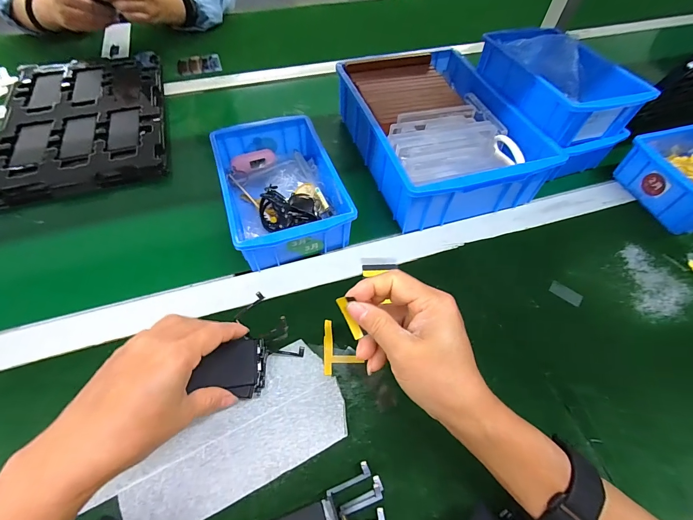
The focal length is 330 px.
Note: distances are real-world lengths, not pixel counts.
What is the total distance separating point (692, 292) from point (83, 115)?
0.858 metres

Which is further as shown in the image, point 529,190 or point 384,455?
point 529,190

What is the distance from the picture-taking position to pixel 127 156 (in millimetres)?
469

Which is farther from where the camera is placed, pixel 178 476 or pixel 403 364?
pixel 178 476

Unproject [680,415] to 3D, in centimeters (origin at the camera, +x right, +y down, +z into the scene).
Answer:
(30.5, 14.2, 30.1)

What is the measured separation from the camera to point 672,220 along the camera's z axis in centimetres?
42.0

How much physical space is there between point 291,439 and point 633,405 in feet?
1.025

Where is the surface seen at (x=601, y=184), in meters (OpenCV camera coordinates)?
(0.375, -0.112, 0.487)

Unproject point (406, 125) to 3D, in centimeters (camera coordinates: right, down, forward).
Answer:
(7.5, -16.9, 41.3)

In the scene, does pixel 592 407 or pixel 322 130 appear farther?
pixel 322 130

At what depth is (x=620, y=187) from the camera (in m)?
0.478

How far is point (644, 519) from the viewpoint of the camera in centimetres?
21.1

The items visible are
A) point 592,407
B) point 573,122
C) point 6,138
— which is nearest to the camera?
point 592,407

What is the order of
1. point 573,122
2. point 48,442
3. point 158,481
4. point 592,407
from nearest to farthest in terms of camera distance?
point 48,442 → point 158,481 → point 592,407 → point 573,122

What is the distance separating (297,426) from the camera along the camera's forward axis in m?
0.294

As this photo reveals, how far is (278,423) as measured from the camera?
0.295 metres

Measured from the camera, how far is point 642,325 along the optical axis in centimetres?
34.4

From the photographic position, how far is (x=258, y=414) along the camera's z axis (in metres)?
0.298

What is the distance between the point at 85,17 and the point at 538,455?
0.887 m

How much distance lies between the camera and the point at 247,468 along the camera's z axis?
0.902ft

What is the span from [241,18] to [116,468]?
89.7cm

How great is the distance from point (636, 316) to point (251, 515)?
41.6 cm

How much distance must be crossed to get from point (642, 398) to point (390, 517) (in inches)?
9.96
